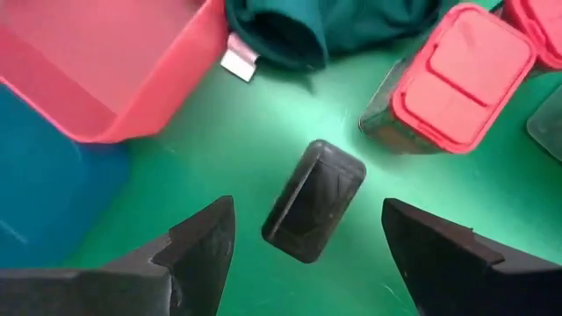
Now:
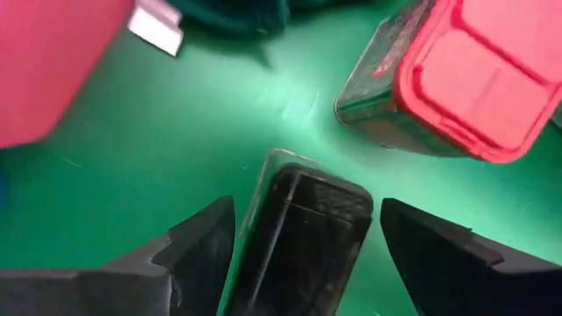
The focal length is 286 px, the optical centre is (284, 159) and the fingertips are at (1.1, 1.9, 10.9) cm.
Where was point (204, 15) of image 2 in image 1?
[271, 56]
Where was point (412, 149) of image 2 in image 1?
[410, 151]
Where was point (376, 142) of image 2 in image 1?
[388, 148]
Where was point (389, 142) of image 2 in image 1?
[395, 146]
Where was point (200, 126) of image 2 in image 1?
[261, 132]
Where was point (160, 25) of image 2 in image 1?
[242, 62]
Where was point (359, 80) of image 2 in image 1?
[376, 102]
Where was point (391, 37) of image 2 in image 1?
[400, 73]
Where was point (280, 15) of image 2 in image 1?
[323, 56]
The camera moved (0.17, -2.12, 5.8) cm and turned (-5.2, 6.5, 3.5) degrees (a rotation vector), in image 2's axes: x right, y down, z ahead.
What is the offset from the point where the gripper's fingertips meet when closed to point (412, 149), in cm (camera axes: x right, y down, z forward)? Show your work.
In image 1: (410, 151)
Lens distortion: small
Without the rotation = (410, 151) rotated by (5.2, -6.5, -3.5) degrees = (372, 119)
Parallax in x = 372 - 412 = -40 px
Pixels from centre = 372 - 284 = 88 px
Depth = (focal length · move right - pixels from centre · move ahead) / parallax = (286 · 0.17 - 88 · 5.8) / (-40) = (48.62 - 510.4) / (-40) = -461.78 / (-40) = 11.5 cm
Right of the camera = (x - centre x) · depth / focal length = (412 - 284) · 11.5 / 286 = 5.1 cm
Down from the camera = (y - centre y) · depth / focal length = (149 - 159) · 11.5 / 286 = -0.4 cm
Offset = (right, down, depth) - fingertips = (5.1, -0.4, 11.5) - (1.1, 1.9, 10.9) = (4.0, -2.3, 0.6) cm
If I closed now, would that point be between the fingertips? no
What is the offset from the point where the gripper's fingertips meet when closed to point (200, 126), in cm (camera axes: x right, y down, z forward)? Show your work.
In image 1: (261, 132)
Lens distortion: small
Without the rotation = (261, 132) rotated by (5.2, -6.5, -3.5) degrees = (225, 107)
Parallax in x = 225 - 200 = 25 px
Pixels from centre = 225 - 284 = -59 px
Depth = (focal length · move right - pixels from centre · move ahead) / parallax = (286 · 0.17 - (-59) · 5.8) / 25 = (48.62 - (-342.2)) / 25 = 390.82 / 25 = 15.6 cm
Right of the camera = (x - centre x) · depth / focal length = (200 - 284) · 15.6 / 286 = -4.6 cm
Down from the camera = (y - centre y) · depth / focal length = (126 - 159) · 15.6 / 286 = -1.8 cm
Offset = (right, down, depth) - fingertips = (-4.6, -1.8, 15.6) - (1.1, 1.9, 10.9) = (-5.7, -3.7, 4.7) cm
If I closed now, would that point be between the fingertips? no
